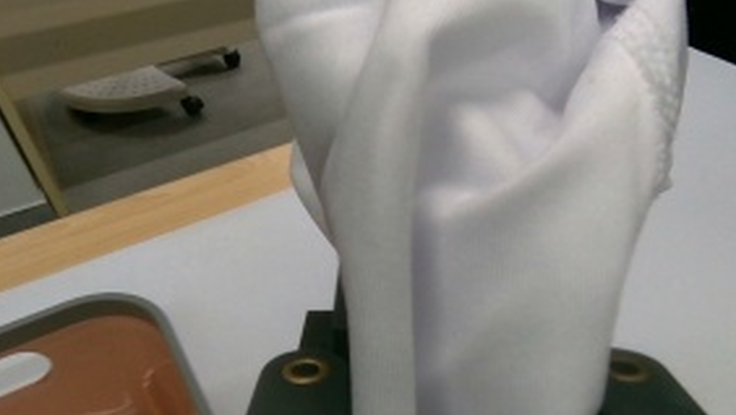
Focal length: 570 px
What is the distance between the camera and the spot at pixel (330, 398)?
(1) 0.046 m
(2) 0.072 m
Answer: (2)
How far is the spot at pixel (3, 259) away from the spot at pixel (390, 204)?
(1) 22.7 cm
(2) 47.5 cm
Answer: (2)
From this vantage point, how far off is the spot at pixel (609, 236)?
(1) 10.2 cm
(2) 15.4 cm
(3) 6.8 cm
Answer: (3)
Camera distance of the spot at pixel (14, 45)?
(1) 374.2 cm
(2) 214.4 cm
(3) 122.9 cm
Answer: (3)
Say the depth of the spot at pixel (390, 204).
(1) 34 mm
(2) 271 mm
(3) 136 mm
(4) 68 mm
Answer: (4)
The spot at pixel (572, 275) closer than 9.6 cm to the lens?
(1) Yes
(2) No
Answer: (1)
